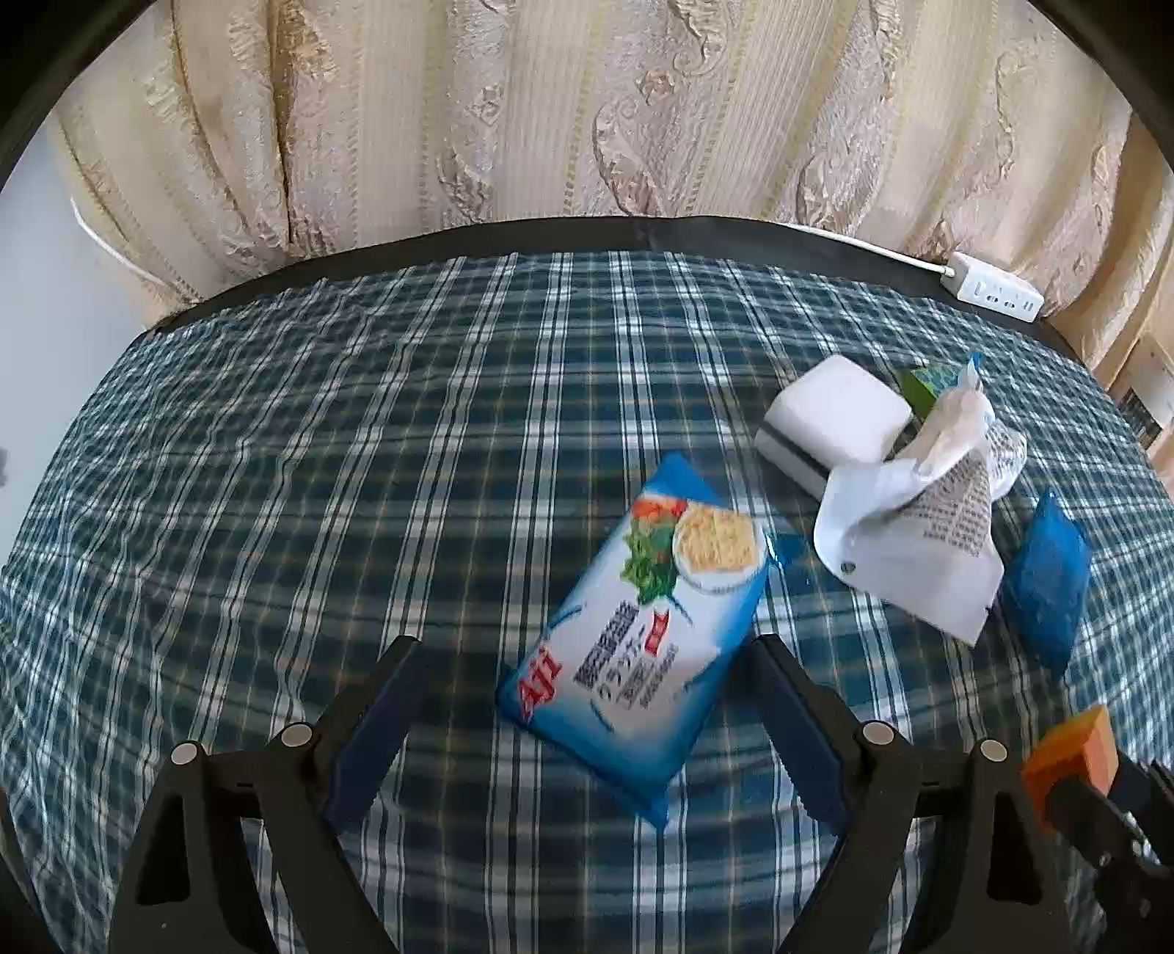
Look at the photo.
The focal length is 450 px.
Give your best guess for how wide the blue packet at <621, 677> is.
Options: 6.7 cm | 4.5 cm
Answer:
4.5 cm
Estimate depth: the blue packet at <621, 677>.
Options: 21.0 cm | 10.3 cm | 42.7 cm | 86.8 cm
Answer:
10.3 cm
